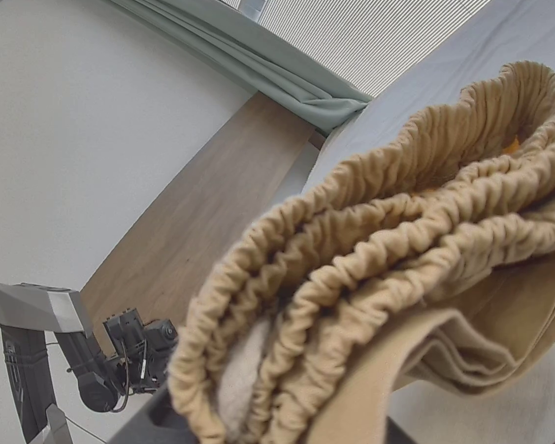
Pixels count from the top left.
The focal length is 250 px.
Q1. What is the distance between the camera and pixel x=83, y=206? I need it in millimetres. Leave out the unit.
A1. 846

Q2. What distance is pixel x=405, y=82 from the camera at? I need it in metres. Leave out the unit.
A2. 0.836

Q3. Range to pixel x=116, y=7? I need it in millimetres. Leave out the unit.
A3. 1132

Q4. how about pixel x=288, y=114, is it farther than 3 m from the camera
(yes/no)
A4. No

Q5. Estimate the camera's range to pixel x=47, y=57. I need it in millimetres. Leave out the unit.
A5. 887

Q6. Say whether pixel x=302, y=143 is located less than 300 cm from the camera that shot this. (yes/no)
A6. Yes

